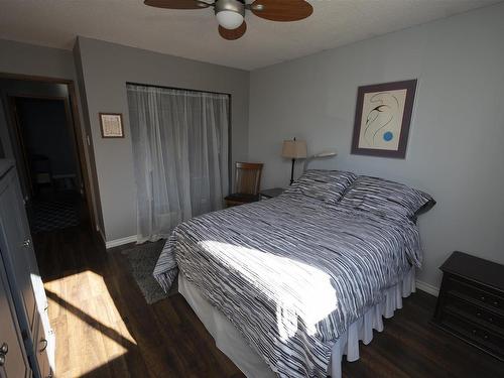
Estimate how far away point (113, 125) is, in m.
2.840
